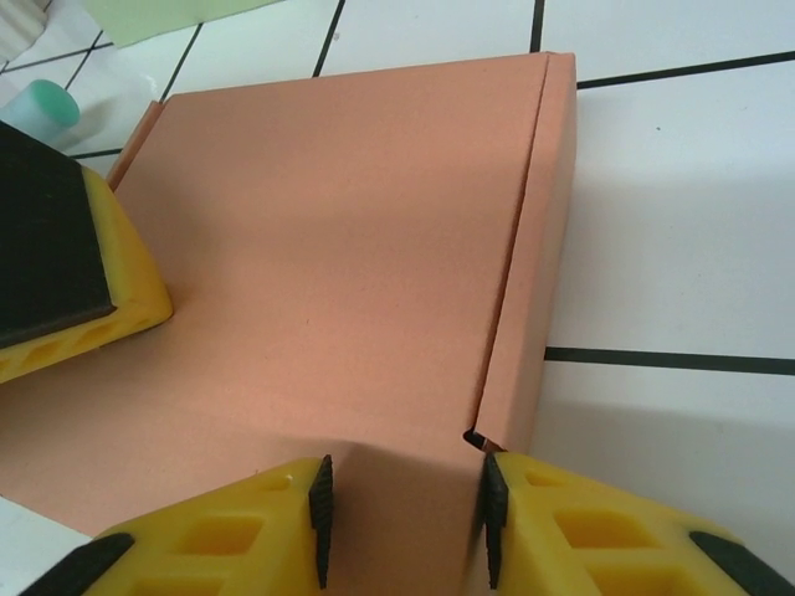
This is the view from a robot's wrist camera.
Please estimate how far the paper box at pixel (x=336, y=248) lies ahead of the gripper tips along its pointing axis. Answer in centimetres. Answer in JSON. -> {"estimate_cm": 4.7}
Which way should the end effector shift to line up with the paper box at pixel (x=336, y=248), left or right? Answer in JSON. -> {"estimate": "left"}
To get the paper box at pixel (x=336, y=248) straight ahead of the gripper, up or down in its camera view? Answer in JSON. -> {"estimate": "up"}
